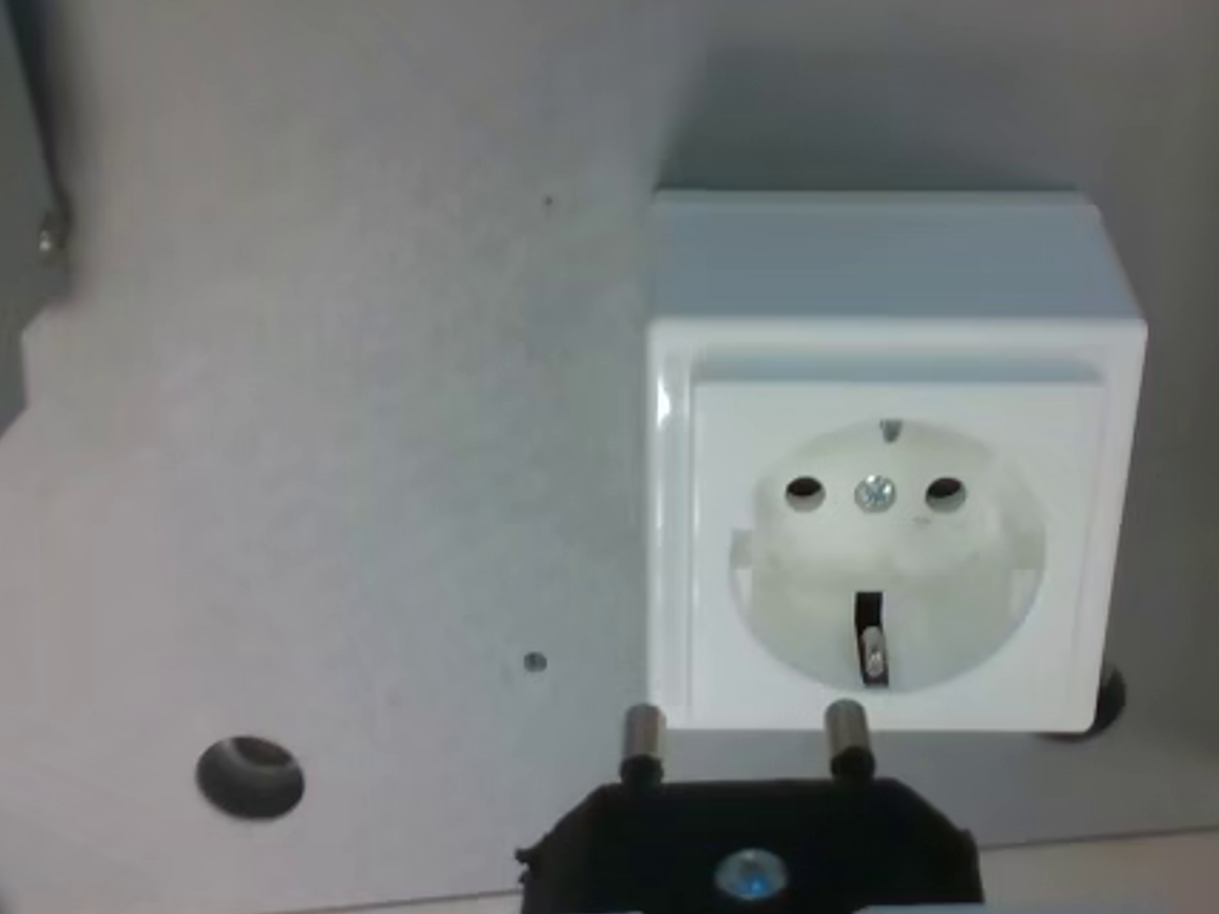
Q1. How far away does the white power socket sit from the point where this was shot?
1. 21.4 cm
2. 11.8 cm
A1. 1

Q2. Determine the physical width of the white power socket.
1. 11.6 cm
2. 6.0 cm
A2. 2

